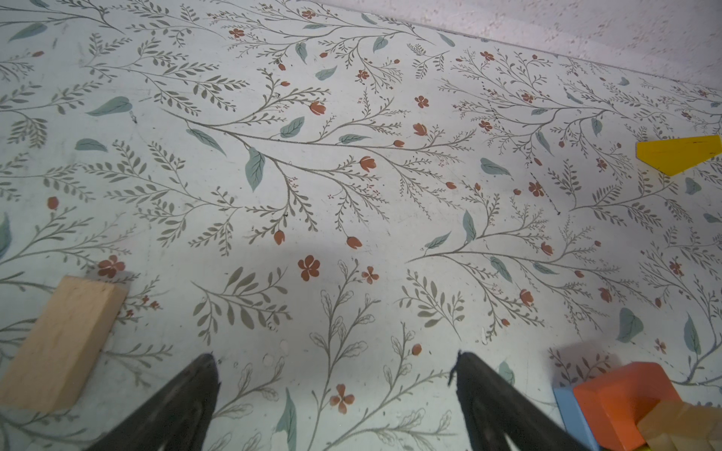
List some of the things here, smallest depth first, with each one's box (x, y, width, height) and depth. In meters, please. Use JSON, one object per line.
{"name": "wooden block", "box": [0, 276, 127, 137], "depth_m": 0.128}
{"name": "orange block", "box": [573, 362, 108, 89], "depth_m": 0.150}
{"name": "blue block", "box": [553, 387, 48, 64], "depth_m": 0.163}

